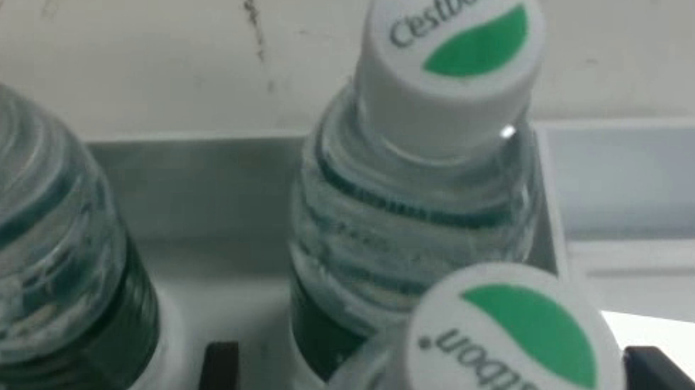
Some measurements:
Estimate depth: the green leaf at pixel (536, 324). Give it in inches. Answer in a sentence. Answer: From the lens, the green leaf at pixel (536, 324) is about 5.2 inches away.
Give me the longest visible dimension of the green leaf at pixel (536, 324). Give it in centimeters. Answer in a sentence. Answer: Based on the photo, the length of the green leaf at pixel (536, 324) is estimated at 2.0 centimeters.
